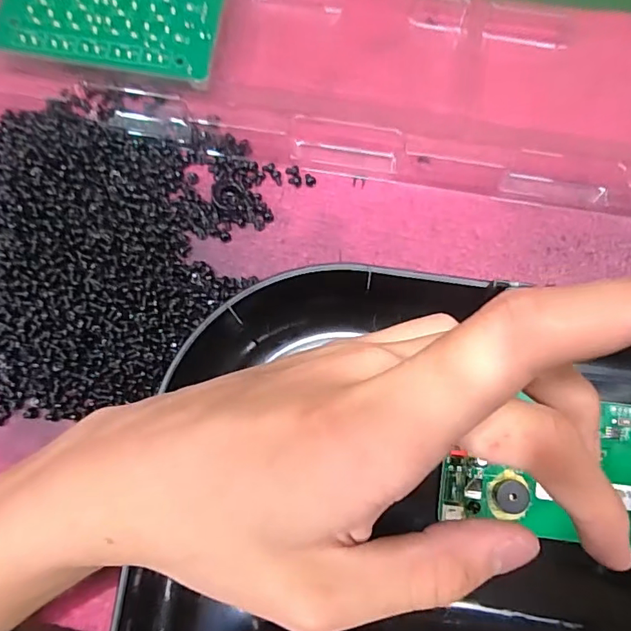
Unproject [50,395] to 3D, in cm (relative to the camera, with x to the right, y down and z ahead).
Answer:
(-11.8, 3.6, 22.4)

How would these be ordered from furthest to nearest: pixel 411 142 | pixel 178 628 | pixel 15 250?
pixel 411 142, pixel 15 250, pixel 178 628

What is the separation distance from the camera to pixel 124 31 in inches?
10.06

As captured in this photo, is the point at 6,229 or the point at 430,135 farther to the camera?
the point at 430,135

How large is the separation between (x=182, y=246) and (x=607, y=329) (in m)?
0.193

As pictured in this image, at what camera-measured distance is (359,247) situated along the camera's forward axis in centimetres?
24.1

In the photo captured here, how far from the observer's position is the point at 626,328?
0.301ft

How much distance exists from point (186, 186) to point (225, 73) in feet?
0.201

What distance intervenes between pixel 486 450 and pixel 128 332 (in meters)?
0.164

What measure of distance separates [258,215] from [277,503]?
0.547 ft

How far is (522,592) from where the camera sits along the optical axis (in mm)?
307

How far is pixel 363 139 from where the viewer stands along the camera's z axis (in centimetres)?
25.2

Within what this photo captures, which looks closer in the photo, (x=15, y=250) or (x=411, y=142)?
(x=15, y=250)

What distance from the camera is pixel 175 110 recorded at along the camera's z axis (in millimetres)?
258

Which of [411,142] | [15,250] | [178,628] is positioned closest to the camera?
[178,628]

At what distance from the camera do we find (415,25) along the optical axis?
0.269 metres

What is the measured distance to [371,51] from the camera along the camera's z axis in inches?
10.59

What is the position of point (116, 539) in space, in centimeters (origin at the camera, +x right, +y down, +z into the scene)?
(-5.2, 5.9, 12.8)

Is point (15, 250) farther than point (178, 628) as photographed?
Yes

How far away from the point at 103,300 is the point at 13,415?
0.067 m

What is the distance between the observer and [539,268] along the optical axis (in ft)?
0.771

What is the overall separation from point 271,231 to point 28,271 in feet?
0.350

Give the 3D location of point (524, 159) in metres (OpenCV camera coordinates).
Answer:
(0.101, -0.075, 0.248)
